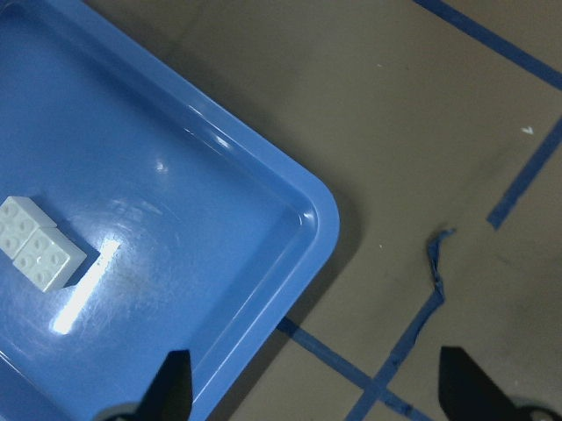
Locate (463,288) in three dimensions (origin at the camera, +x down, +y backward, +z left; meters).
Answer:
(0.052, -0.271, -0.120)

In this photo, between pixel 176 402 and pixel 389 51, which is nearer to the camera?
pixel 176 402

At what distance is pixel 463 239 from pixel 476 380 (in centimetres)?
16.8

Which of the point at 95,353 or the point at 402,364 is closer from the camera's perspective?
the point at 402,364

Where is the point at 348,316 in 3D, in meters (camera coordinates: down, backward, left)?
(0.072, -0.279, -0.045)

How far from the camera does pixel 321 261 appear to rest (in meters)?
0.250

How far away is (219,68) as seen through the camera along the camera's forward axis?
29.4 centimetres

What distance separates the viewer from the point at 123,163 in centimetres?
29.7

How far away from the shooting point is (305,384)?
28.0cm

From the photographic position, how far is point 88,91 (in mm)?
301

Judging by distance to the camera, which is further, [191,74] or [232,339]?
[191,74]

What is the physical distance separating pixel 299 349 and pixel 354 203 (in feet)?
0.353

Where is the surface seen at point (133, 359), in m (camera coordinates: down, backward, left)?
(0.107, -0.292, 0.107)

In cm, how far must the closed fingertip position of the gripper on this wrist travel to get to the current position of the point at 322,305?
12.2

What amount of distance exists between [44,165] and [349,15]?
24.7 centimetres

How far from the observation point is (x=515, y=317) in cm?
26.8

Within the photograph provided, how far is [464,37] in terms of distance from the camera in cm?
27.6

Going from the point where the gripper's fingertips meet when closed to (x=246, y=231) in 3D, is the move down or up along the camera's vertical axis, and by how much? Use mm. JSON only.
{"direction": "up", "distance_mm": 43}

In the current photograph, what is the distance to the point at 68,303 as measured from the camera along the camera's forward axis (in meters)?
0.298

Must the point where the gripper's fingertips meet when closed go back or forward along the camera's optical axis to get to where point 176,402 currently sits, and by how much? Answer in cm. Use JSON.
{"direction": "back", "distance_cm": 3.4}

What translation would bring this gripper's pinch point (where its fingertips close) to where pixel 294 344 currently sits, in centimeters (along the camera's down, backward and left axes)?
(3.5, -12.1, 0.4)

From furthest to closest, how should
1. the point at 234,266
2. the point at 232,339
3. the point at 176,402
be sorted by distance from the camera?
1. the point at 234,266
2. the point at 232,339
3. the point at 176,402

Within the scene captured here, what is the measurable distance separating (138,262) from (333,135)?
0.166 m

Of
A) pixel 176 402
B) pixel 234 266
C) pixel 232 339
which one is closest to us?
pixel 176 402

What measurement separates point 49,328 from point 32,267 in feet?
0.165

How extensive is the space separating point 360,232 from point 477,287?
0.084 metres

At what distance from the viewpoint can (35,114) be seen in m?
0.305
